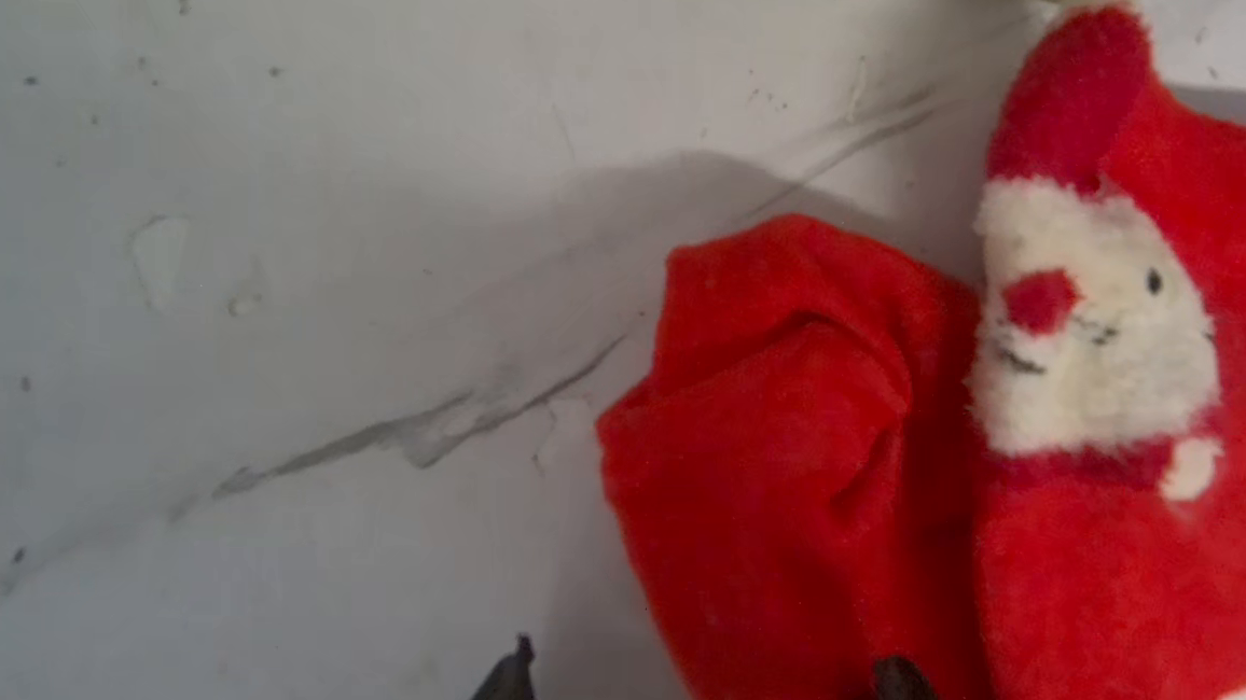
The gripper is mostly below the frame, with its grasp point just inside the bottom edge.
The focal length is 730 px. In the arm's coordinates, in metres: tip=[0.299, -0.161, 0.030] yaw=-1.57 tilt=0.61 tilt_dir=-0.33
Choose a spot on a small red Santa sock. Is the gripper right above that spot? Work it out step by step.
Small red Santa sock: pixel (1095, 435)
Spot straight below the gripper: (715, 698)
Offset right in the picture: about 0.047 m
Offset up in the picture: about 0.032 m
Picture right, in the arm's axes = (cos(yaw), sin(yaw)) = (cos(-1.57), sin(-1.57)) = (0.001, -1.000)
Picture up, in the arm's axes = (-sin(yaw), cos(yaw)) = (1.000, 0.001)
Move = offset right * picture right + offset up * picture up = 0.047 * (0.001, -1.000) + 0.032 * (1.000, 0.001) = (0.032, -0.047) m
Target = tip + move = (0.299, -0.161) + (0.032, -0.047) = (0.331, -0.208) m
Distance to move = sqrt(0.032^2 + (-0.047)^2) = 0.057 m
Lined up (within 0.02 m)? 0.057 >= 0.02, so no
